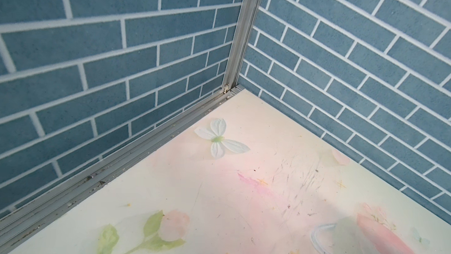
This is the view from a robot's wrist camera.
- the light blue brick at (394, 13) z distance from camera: 0.390 m
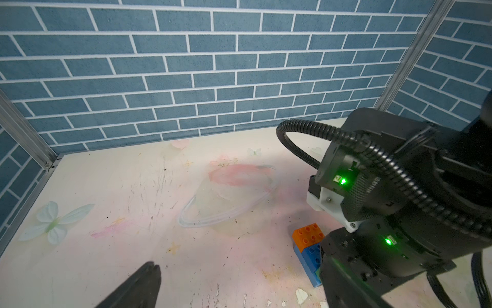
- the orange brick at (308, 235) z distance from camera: 0.298 m
